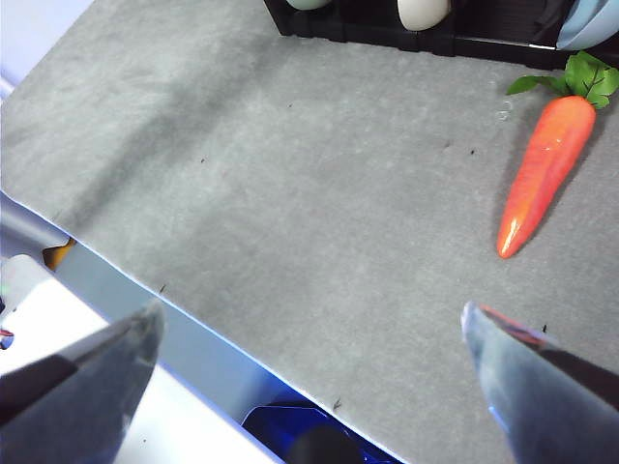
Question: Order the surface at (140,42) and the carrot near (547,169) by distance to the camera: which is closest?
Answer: carrot near (547,169)

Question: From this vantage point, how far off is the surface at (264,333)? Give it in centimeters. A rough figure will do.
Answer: 39

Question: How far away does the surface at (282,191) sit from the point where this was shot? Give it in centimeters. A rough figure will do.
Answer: 45

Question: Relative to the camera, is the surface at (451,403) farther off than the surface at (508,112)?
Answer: no

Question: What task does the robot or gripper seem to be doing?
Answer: Possibly tidying or picking up tabletop items

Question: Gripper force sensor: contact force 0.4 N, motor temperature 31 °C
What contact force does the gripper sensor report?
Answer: The sensor reports a contact force of 0.4 N.

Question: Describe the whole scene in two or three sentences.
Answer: A grey tabletop fills most of the view, with an orange carrot with green leaves lying on the right side. A black rack or tray holding some pale, rounded objects is at the top edge, and a red object is partly hidden behind the right gripper finger. Two blurry gripper fingers reach in near the bottom, and part of a dark blue container is visible below the table edge.

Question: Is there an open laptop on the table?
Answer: No, there isn't.

